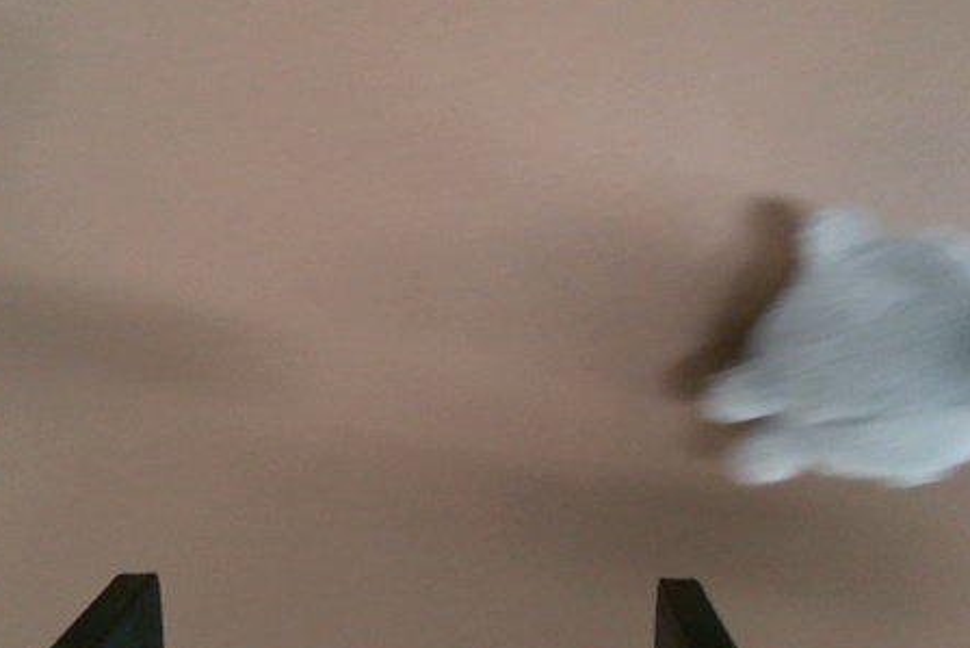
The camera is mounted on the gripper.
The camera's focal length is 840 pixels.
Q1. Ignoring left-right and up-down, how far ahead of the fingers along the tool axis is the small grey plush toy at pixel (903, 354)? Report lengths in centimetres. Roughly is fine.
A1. Approx. 13 cm

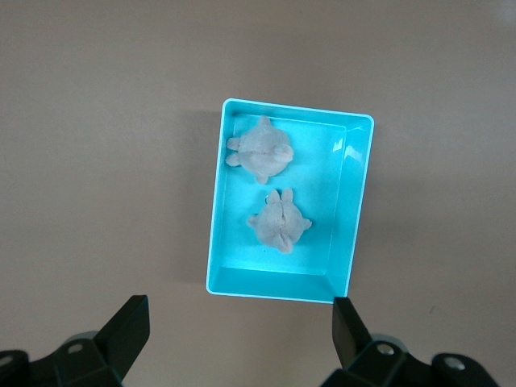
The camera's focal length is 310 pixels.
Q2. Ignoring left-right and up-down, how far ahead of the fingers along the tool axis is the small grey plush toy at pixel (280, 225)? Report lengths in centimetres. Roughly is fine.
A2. Approx. 39 cm

